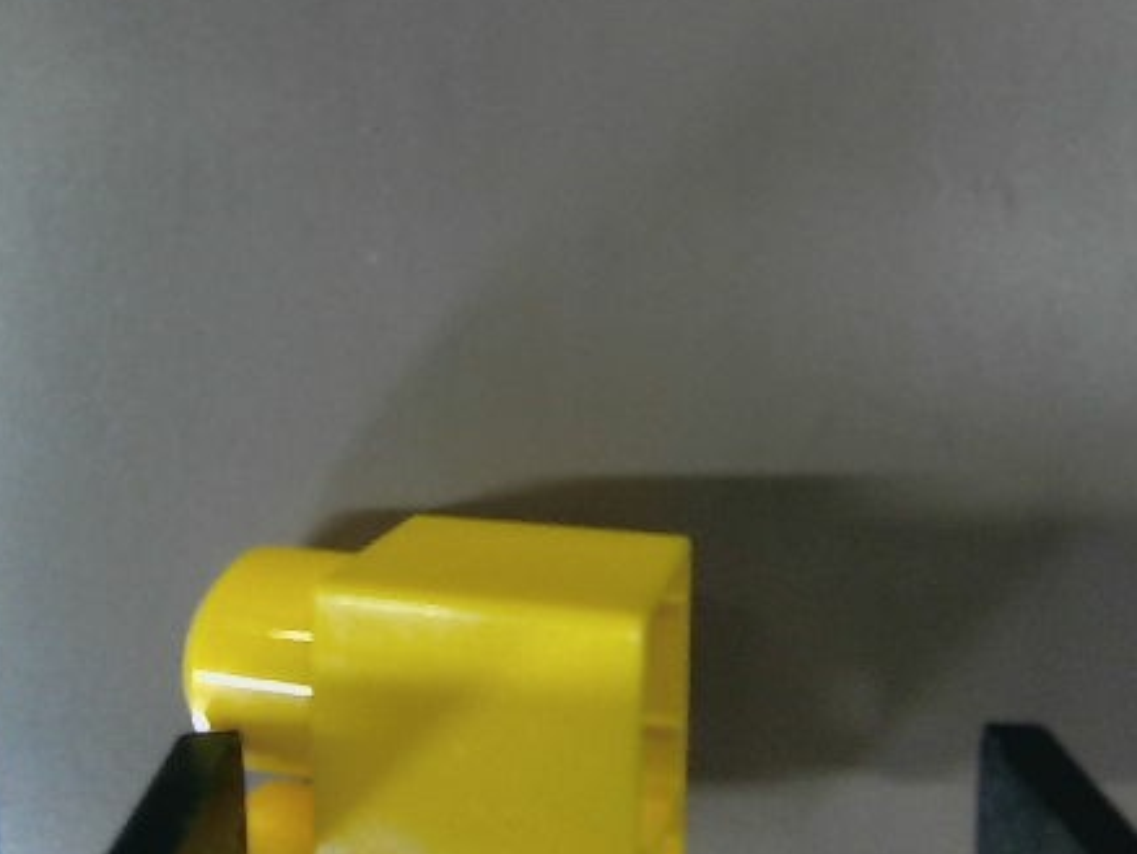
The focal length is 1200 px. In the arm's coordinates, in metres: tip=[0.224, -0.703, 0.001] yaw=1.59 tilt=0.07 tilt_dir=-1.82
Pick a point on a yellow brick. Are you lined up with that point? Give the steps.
Yellow brick: at (471, 733)
Where the gripper would land: (622, 750)
Offset right in the image: about -0.017 m
Offset up in the image: about 0.015 m
Image right, in the arm's axes = (cos(yaw), sin(yaw)) = (cos(1.59), sin(1.59)) = (-0.019, 1.000)
Image up, in the arm's axes = (-sin(yaw), cos(yaw)) = (-1.000, -0.019)
Move = offset right * image right + offset up * image up = -0.017 * (-0.019, 1.000) + 0.015 * (-1.000, -0.019) = (-0.015, -0.017) m
Target = tip + move = (0.224, -0.703) + (-0.015, -0.017) = (0.209, -0.720) m
Length of the move = sqrt((-0.015)^2 + (-0.017)^2) = 0.023 m
Lined up (within 0.02 m)? 0.023 >= 0.02, so no
